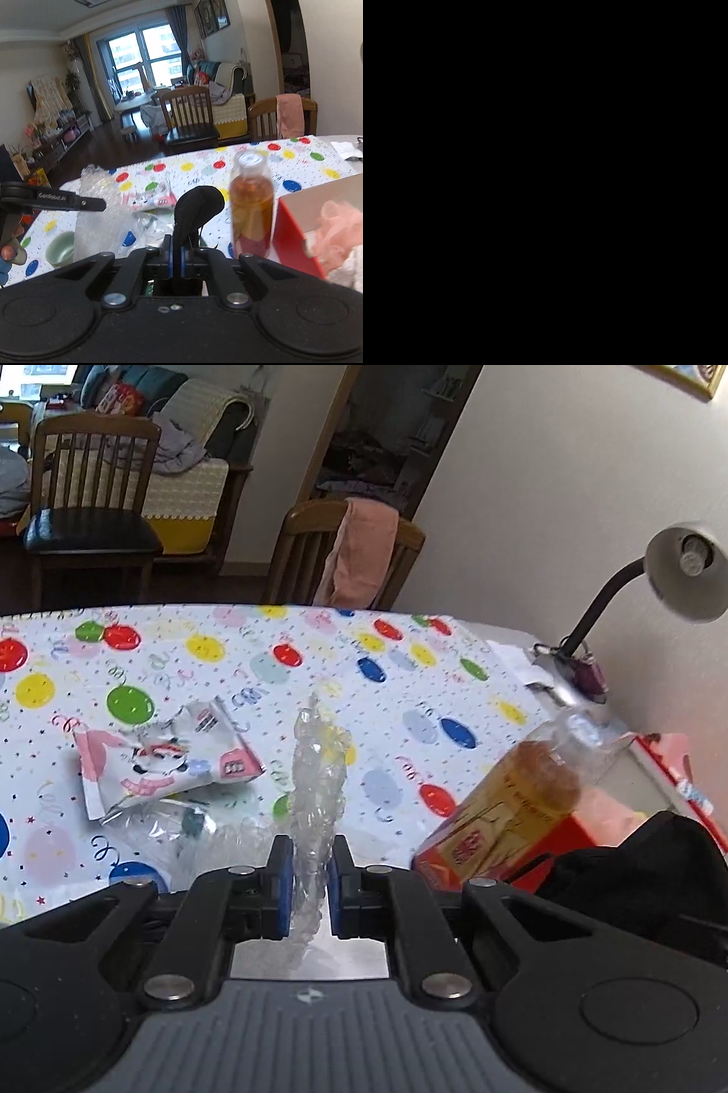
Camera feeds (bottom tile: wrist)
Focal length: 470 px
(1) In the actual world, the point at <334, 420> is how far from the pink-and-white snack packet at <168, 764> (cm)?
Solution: 208.8 centimetres
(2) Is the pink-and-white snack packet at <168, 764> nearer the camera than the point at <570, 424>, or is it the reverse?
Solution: the pink-and-white snack packet at <168, 764>
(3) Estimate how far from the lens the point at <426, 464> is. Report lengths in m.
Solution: 2.852 metres
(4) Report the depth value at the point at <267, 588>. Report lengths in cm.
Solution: 103.6 centimetres
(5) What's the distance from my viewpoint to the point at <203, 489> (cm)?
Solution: 161.4 centimetres
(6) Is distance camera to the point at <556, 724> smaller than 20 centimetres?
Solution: no
